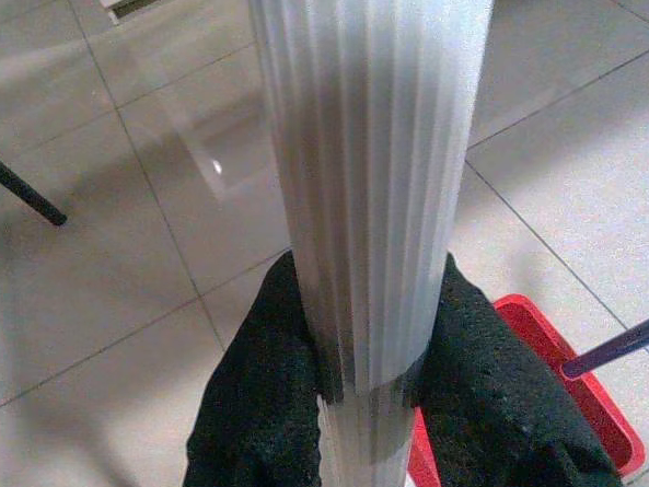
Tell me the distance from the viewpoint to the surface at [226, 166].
89.2 centimetres
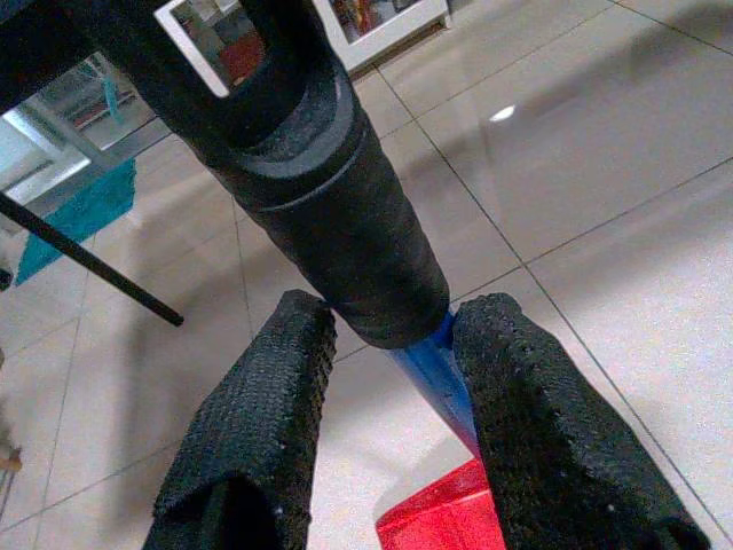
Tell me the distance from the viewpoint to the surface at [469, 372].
8.8 centimetres
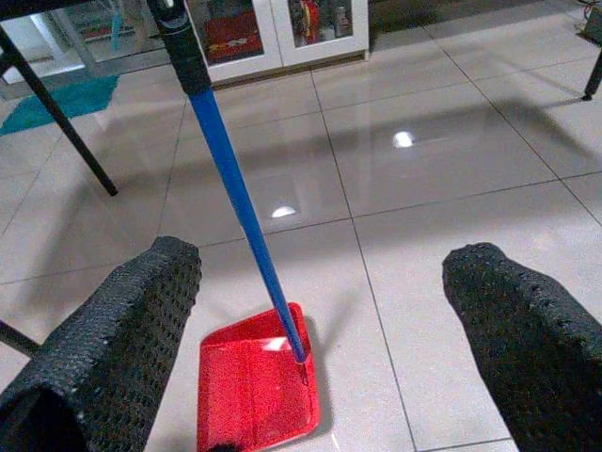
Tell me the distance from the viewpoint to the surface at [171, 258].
8.5 centimetres
